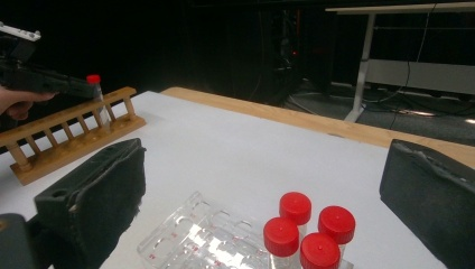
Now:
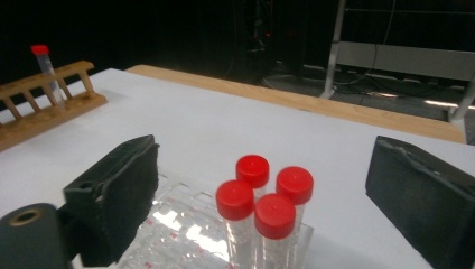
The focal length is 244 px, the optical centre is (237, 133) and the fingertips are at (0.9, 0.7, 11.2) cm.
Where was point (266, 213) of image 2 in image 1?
[312, 253]
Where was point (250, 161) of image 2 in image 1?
[293, 199]
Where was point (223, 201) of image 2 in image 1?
[271, 238]
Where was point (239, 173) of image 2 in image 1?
[283, 210]
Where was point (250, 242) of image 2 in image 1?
out of view
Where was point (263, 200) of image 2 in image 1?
[309, 239]
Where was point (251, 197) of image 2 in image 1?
[297, 235]
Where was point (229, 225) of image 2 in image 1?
[273, 259]
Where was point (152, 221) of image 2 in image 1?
[197, 247]
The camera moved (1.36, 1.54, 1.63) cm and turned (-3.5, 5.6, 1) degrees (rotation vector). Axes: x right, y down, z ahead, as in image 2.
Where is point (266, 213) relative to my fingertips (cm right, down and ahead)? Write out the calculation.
Match in image 1: (312, 253)
Lens distortion: small
Corrected for the turn = (312, 253) rotated by (3.5, -5.6, -1) degrees = (287, 231)
Parallax in x = 287 - 266 = 21 px
Pixels from centre = 287 - 237 = 50 px
Depth = (focal length * move right - pixels from centre * move ahead) / parallax = (244 * 1.36 - 50 * 1.63) / 21 = (331.84 - 81.5) / 21 = 250.34 / 21 = 11.9 cm
Right of the camera = (x - centre x) * depth / focal length = (266 - 237) * 11.9 / 244 = 1.4 cm
Down from the camera = (y - centre y) * depth / focal length = (213 - 133) * 11.9 / 244 = 3.9 cm
Offset = (right, down, depth) - fingertips = (1.4, 3.9, 11.9) - (0.9, 0.7, 11.2) = (0.5, 3.2, 0.7) cm
Between the fingers? no
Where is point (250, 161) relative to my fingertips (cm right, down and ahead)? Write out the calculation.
Match in image 1: (293, 199)
Lens distortion: small
Corrected for the turn = (293, 199) rotated by (3.5, -5.6, -1) degrees = (269, 181)
Parallax in y = 181 - 161 = 20 px
Pixels from centre = 181 - 133 = 48 px
Depth = (focal length * move down - pixels from centre * move ahead) / parallax = (244 * 1.54 - 48 * 1.63) / 20 = (375.76 - 78.24) / 20 = 297.52 / 20 = 14.9 cm
Right of the camera = (x - centre x) * depth / focal length = (250 - 237) * 14.9 / 244 = 0.8 cm
Down from the camera = (y - centre y) * depth / focal length = (161 - 133) * 14.9 / 244 = 1.7 cm
Offset = (right, down, depth) - fingertips = (0.8, 1.7, 14.9) - (0.9, 0.7, 11.2) = (-0.1, 1.0, 3.7) cm
Between the fingers? no
